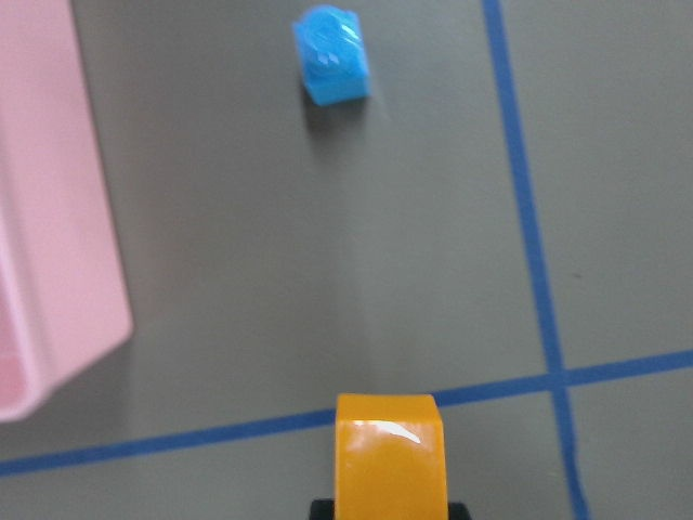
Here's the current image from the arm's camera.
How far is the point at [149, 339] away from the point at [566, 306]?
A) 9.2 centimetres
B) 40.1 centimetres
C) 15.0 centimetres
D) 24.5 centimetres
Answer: D) 24.5 centimetres
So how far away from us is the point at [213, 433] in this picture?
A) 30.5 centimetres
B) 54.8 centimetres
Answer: A) 30.5 centimetres
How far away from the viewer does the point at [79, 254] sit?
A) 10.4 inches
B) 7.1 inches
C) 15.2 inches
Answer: A) 10.4 inches
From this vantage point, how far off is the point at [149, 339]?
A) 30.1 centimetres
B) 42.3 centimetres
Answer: A) 30.1 centimetres
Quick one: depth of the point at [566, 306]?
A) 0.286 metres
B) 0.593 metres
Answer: A) 0.286 metres
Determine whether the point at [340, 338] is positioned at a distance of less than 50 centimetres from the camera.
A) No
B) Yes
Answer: B) Yes
